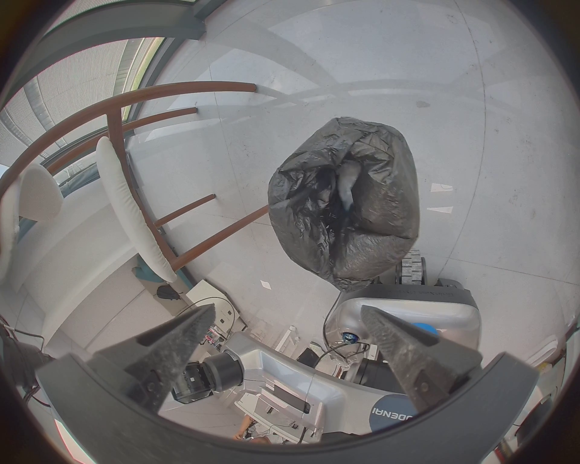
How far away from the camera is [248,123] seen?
41.1cm

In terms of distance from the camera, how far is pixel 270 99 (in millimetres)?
340

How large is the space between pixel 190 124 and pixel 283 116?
1.522ft

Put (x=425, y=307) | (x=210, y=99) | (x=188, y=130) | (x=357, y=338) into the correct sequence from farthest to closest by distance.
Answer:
(x=188, y=130) → (x=210, y=99) → (x=357, y=338) → (x=425, y=307)

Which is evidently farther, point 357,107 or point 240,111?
point 240,111

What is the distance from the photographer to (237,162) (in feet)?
1.71

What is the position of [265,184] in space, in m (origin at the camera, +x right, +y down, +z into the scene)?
(-0.081, -0.166, 0.525)

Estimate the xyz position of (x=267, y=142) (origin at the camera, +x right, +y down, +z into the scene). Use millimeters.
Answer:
(-65, -269, 427)

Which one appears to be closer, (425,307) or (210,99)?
(425,307)

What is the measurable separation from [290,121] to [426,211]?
42.1 cm

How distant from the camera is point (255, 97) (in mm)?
350

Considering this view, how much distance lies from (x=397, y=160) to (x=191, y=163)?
84.0 cm

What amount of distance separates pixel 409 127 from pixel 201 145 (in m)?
0.71

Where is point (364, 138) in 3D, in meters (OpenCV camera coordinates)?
(0.083, -0.104, 0.146)

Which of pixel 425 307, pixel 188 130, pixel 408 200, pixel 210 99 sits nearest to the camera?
pixel 408 200

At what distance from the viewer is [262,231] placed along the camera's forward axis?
760 millimetres

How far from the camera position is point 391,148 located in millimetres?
137

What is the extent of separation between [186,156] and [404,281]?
1006 mm

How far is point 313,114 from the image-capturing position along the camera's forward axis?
0.32m

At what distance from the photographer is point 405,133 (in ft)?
0.83

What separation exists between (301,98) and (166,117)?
448 mm

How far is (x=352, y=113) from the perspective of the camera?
0.28m

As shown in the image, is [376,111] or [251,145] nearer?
[376,111]
